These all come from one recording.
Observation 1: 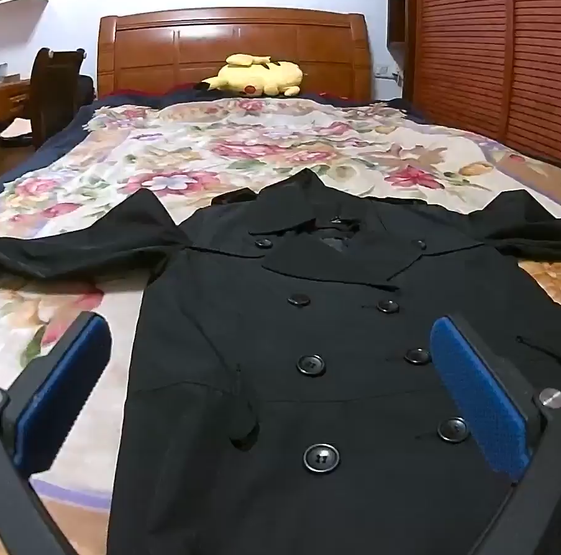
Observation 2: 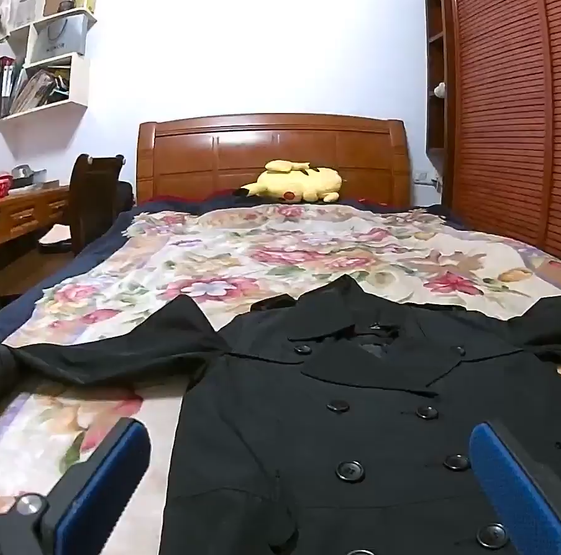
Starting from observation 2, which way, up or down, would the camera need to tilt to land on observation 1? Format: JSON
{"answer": "down"}
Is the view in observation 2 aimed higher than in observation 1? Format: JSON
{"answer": "yes"}
